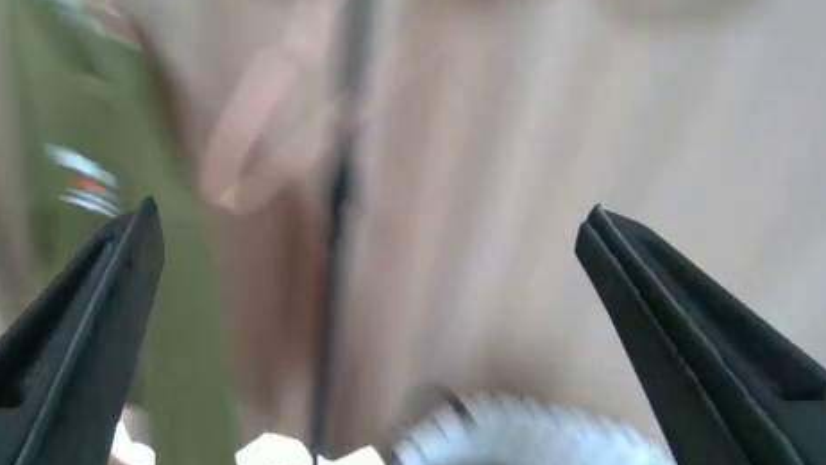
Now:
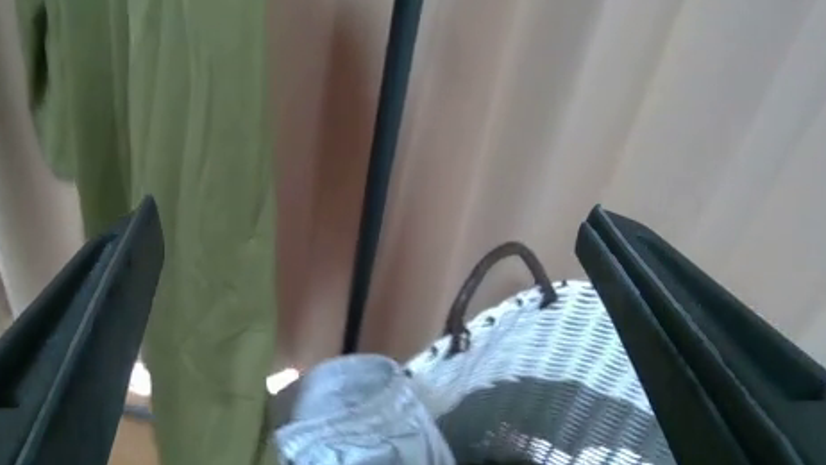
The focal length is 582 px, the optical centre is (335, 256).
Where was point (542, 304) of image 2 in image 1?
[457, 417]
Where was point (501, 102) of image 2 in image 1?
[418, 260]
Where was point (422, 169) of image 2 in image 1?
[361, 303]
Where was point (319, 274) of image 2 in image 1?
[286, 371]
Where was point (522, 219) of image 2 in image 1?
[445, 333]
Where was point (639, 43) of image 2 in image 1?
[518, 220]
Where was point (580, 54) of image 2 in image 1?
[475, 228]
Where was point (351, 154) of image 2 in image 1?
[304, 289]
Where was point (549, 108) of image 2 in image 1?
[456, 262]
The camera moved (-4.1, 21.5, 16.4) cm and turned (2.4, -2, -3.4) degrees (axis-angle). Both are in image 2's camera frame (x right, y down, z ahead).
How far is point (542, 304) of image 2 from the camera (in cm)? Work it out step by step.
In image 1: (457, 417)
Lens distortion: small
Without the rotation = (457, 417) rotated by (-2.4, 2, 3.4) degrees = (469, 453)
Parallax in y = 453 - 304 = 149 px
Pixels from centre = 453 - 256 = 197 px
Depth = (focal length · move down - pixels from centre · move ahead) / parallax = (582 · 21.5 - 197 · 16.4) / 149 = (12513 - 3230.8) / 149 = 9282.2 / 149 = 62.3 cm
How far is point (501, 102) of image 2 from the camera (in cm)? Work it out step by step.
In image 1: (418, 260)
Lens distortion: small
Without the rotation = (418, 260) rotated by (-2.4, 2, 3.4) degrees = (438, 290)
Parallax in y = 290 - 102 = 188 px
Pixels from centre = 290 - 256 = 34 px
Depth = (focal length · move down - pixels from centre · move ahead) / parallax = (582 · 21.5 - 34 · 16.4) / 188 = (12513 - 557.6) / 188 = 11955.4 / 188 = 63.6 cm
